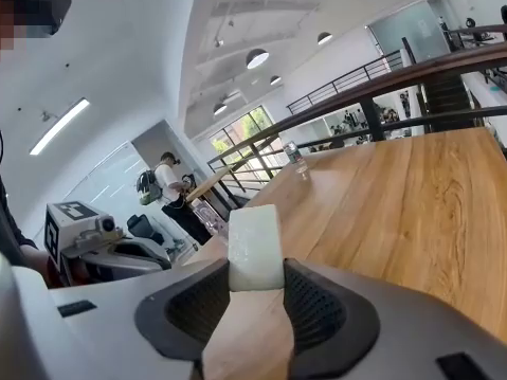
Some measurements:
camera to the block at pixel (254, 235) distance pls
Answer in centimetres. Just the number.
10.6
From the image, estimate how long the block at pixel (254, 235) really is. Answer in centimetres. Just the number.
5.8
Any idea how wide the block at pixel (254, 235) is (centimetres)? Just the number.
3.6
